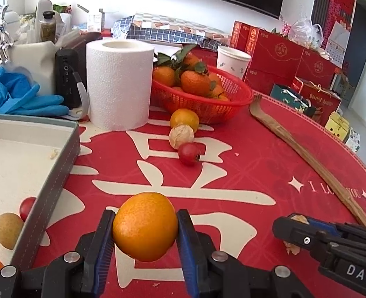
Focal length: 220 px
Prompt: I want the depth gap: how far behind the spot at (x=230, y=286) is the grey tray near (x=52, y=189)?
Response: about 7.9 centimetres

Prompt: the spot at (x=39, y=170) further than 40 centimetres from cam
Reply YES or NO.
Response: NO

Prompt: distance the red basket near (x=202, y=102) and the grey tray near (x=52, y=189)
Response: about 18.5 centimetres

Prompt: Range to the spot at (x=187, y=119)?
Response: about 25.2 centimetres

